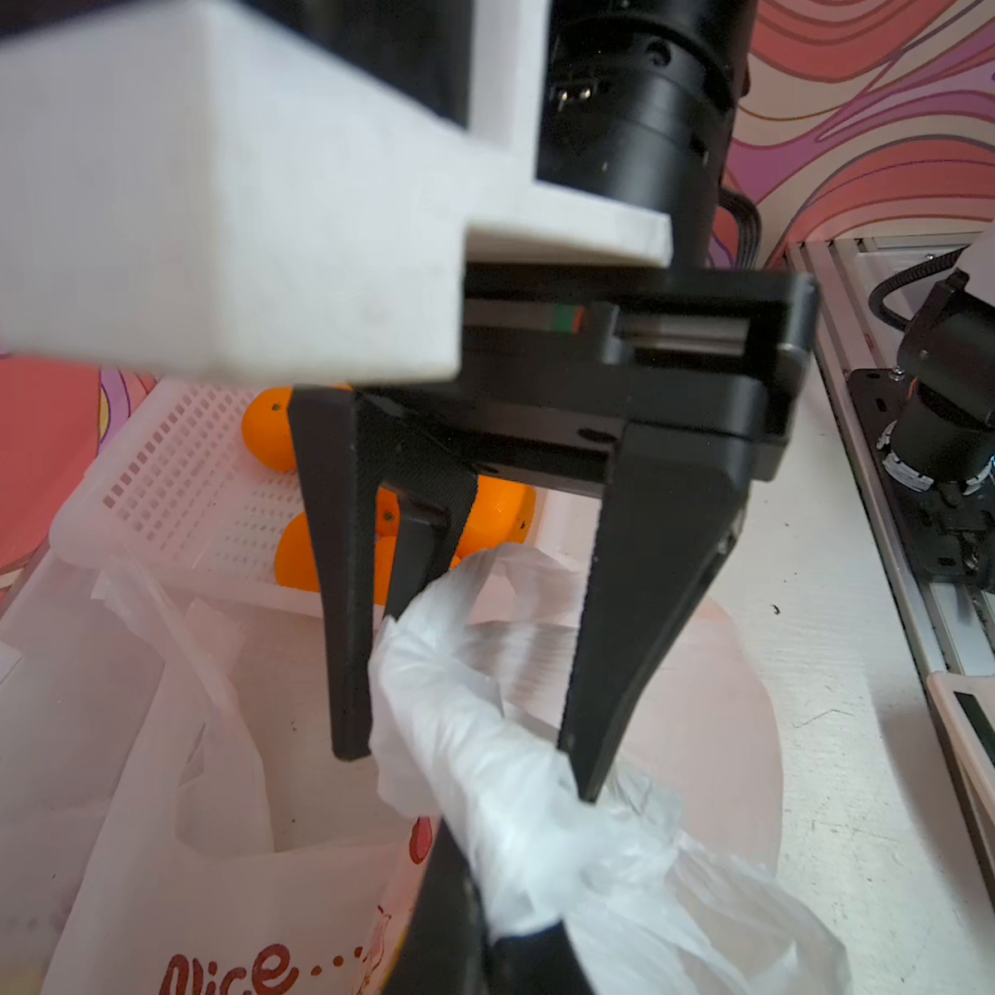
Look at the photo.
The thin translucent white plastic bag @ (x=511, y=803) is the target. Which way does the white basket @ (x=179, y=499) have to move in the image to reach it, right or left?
right
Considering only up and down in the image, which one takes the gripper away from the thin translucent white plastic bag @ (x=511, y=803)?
down
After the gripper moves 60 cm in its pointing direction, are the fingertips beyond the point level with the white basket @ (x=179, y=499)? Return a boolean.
true
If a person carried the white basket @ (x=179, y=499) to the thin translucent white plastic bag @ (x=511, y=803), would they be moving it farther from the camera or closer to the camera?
closer
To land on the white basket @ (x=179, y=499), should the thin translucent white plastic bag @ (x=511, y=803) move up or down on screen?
up
